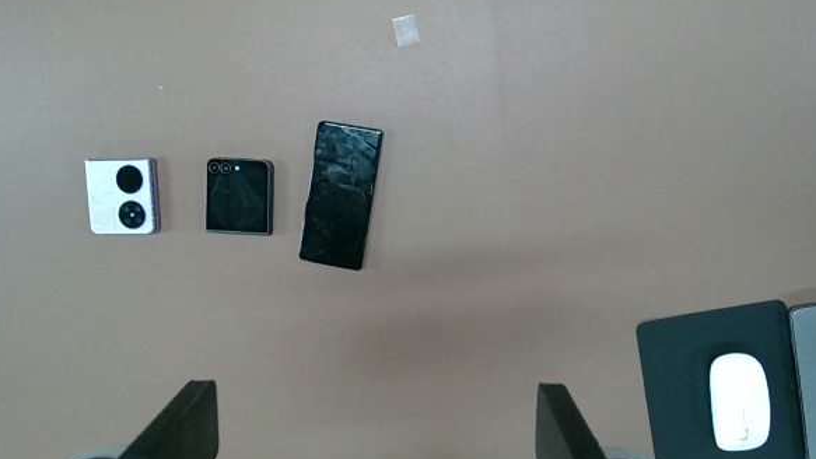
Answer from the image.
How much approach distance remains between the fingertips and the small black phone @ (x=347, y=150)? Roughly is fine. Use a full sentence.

The fingertips would draw level with the small black phone @ (x=347, y=150) after a forward move of 0.43 meters.

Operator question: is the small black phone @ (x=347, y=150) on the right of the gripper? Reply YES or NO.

NO

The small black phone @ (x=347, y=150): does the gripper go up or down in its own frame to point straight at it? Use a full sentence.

In the gripper frame, the vertical direction toward the small black phone @ (x=347, y=150) is up.

